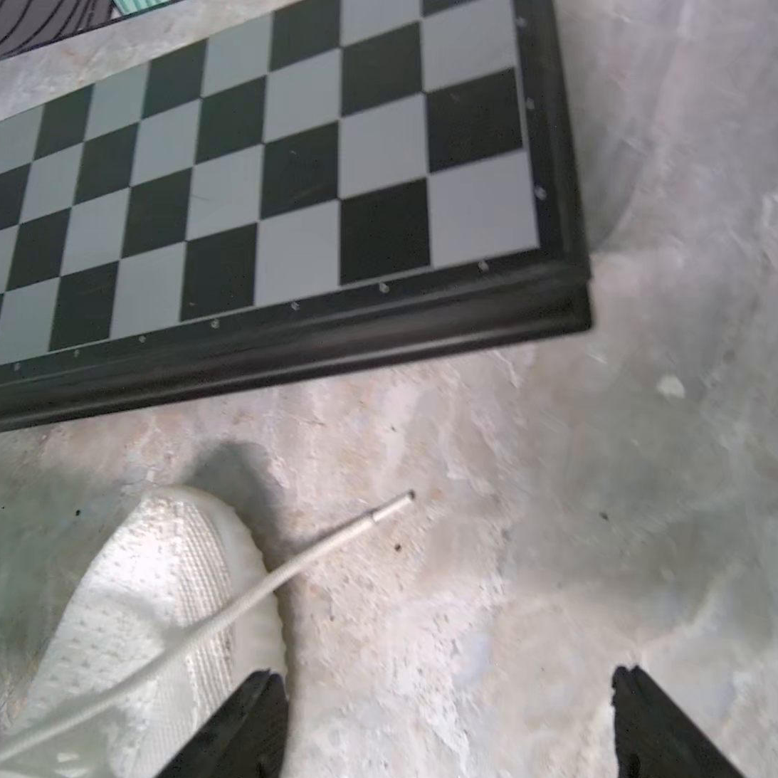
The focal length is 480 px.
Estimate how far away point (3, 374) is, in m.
0.220
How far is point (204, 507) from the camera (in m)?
0.184
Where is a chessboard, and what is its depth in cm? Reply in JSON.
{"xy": [295, 203], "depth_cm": 18.8}
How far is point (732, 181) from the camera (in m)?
0.173
